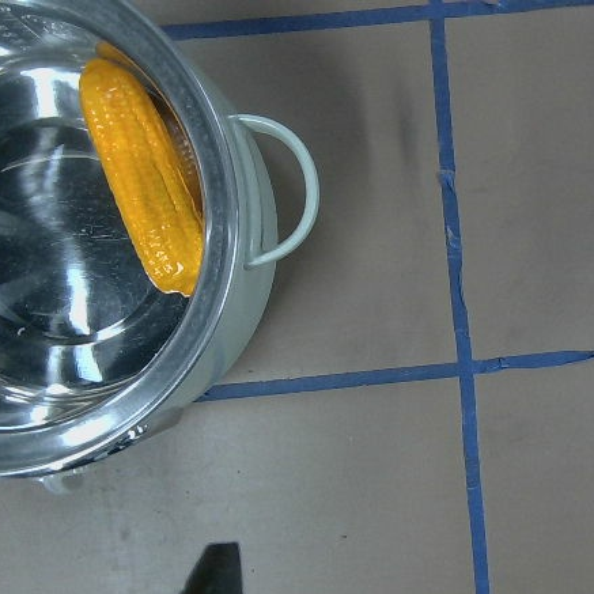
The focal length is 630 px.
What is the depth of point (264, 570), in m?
0.434
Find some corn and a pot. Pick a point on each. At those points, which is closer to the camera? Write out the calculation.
Corn: at (144, 170), depth: about 32.4 cm
Pot: at (72, 360), depth: about 38.6 cm
Comparison: 32.4 < 38.6
Closer to the camera: corn
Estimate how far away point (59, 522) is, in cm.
42.6
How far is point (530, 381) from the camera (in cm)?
43.3
